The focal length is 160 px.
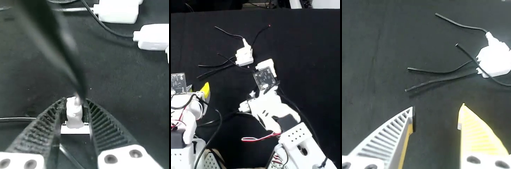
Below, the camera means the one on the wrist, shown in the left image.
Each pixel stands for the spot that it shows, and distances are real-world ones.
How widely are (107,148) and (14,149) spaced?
47 millimetres

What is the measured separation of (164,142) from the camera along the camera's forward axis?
6.60 inches

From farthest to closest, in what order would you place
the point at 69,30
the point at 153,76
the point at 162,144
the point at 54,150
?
the point at 69,30, the point at 153,76, the point at 162,144, the point at 54,150

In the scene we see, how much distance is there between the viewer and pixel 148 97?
0.182 m

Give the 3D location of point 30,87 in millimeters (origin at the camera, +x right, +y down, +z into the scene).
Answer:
(-67, 3, 196)

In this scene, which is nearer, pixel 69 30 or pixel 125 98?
pixel 125 98

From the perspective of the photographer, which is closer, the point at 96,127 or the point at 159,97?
the point at 96,127

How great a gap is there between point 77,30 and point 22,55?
0.079 m

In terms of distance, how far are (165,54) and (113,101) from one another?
0.283 ft

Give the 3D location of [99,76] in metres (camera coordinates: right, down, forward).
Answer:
(0.018, -0.010, 0.193)

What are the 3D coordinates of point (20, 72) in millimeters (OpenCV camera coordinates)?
(-81, -15, 203)

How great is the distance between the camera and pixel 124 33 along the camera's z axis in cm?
20.7

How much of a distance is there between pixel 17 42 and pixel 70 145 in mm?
149

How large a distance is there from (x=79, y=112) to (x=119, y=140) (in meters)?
0.042

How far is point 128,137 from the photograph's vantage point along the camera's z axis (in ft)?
0.290

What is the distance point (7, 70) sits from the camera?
0.673 feet

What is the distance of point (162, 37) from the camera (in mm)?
178

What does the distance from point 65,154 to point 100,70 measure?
102 mm

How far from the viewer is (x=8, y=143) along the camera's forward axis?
0.590 feet

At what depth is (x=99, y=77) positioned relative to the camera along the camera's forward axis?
193 millimetres

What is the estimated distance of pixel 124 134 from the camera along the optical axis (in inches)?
3.57

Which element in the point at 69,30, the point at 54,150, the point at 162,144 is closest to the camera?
the point at 54,150
